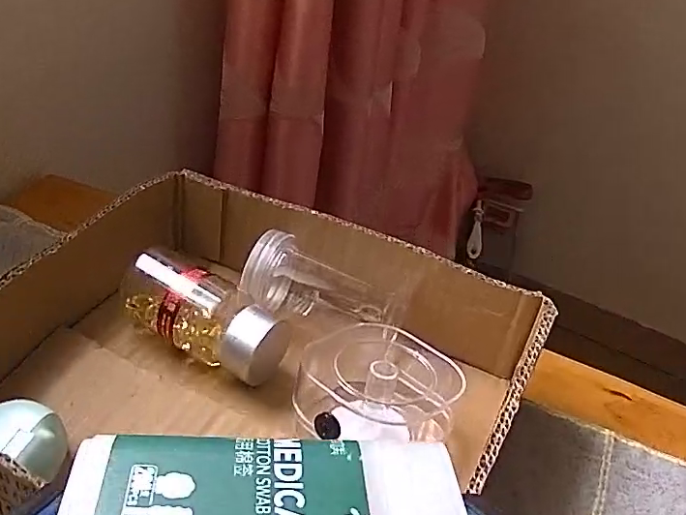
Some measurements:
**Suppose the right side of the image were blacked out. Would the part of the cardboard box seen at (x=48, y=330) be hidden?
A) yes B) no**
B

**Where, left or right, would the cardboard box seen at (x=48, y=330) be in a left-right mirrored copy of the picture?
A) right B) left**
A

